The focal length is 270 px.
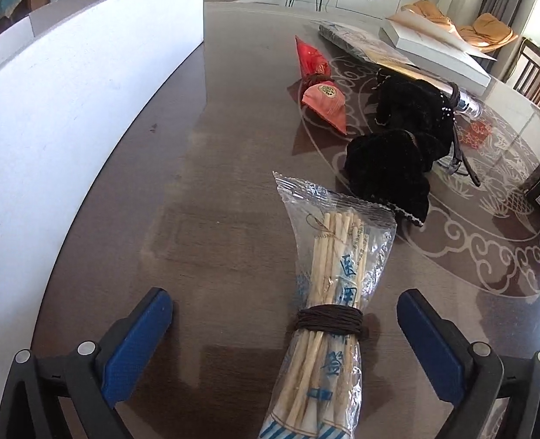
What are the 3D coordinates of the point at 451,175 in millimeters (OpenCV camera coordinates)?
(149, -36, 183)

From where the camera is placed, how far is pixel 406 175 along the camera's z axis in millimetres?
134

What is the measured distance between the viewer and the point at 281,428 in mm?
68

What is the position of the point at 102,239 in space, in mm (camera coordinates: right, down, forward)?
(-95, 12, 131)

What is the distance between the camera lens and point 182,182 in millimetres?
156

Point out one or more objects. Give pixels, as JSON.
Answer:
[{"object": "tall white panel", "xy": [50, 121]}]

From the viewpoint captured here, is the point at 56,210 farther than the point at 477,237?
No

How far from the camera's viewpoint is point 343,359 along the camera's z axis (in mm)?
83

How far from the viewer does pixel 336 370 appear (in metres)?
0.081

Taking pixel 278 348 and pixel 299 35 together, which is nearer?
pixel 278 348

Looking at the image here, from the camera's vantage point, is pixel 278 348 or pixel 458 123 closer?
pixel 278 348

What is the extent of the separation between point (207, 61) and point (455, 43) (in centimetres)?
49.0

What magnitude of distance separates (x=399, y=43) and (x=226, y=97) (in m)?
0.336

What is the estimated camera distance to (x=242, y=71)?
0.767 feet

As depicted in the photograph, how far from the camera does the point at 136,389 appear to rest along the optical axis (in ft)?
0.307

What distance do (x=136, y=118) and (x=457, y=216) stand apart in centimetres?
25.8

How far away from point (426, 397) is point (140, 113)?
0.899 feet

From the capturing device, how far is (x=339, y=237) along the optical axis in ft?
0.366
